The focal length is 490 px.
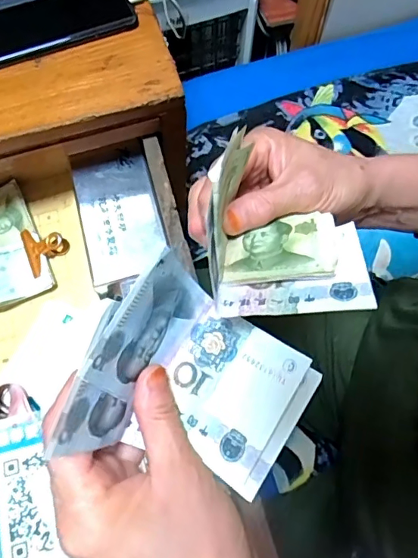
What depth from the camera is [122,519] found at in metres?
0.232

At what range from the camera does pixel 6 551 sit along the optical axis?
1.444 ft

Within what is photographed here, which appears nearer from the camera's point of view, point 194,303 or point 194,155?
point 194,303

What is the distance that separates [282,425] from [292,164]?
0.155m

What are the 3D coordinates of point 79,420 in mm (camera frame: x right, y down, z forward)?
(-58, 62, 230)

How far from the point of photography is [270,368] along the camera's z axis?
0.266m

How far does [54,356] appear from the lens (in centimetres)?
50.3

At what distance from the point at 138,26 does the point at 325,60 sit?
510 millimetres

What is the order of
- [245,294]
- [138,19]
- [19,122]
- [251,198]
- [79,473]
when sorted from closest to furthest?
[79,473] → [245,294] → [251,198] → [19,122] → [138,19]

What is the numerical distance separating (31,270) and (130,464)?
292mm

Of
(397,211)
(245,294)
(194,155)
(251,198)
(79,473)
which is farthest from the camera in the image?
(194,155)

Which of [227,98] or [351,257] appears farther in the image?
[227,98]

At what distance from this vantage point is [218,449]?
26.2cm

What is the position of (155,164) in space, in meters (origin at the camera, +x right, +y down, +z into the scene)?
(-0.054, -0.118, 0.483)

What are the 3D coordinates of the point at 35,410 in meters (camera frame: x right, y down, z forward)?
(-0.166, 0.122, 0.485)

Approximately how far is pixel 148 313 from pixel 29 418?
0.283 m

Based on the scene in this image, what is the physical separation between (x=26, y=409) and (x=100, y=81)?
1.032 ft

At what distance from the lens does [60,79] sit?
437mm

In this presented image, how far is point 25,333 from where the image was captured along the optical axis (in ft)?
1.716

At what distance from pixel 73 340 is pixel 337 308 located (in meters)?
0.329

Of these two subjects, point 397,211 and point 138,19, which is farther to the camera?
point 138,19

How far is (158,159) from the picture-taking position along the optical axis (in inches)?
18.98

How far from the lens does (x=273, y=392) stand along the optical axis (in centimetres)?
26.0
